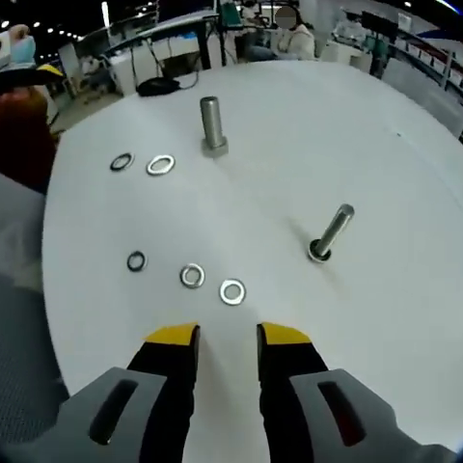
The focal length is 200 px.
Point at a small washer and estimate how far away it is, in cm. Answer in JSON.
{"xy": [229, 284], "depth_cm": 14.7}
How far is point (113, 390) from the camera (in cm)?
4.8
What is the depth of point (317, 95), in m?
0.31
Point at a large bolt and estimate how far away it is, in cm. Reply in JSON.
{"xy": [319, 251], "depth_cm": 14.1}
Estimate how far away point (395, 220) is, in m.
0.16
